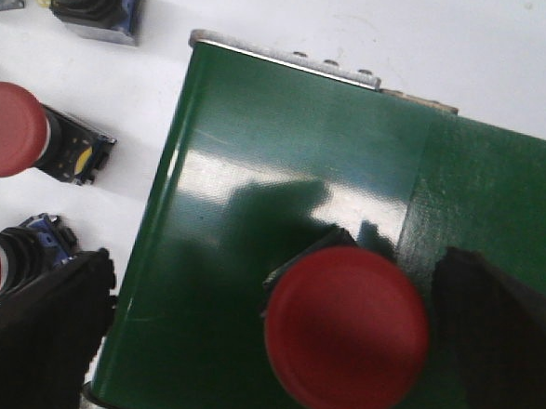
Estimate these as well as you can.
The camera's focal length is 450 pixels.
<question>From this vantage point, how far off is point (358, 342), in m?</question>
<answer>roughly 0.113 metres</answer>
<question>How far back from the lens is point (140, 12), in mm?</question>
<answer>roughly 255 millimetres</answer>
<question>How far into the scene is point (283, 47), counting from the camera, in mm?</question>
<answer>roughly 254 millimetres</answer>
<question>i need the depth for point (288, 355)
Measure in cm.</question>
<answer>roughly 11.4 centimetres</answer>
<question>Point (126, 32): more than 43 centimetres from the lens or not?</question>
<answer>no</answer>
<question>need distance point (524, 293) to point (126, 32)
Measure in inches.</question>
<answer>roughly 8.7 inches</answer>
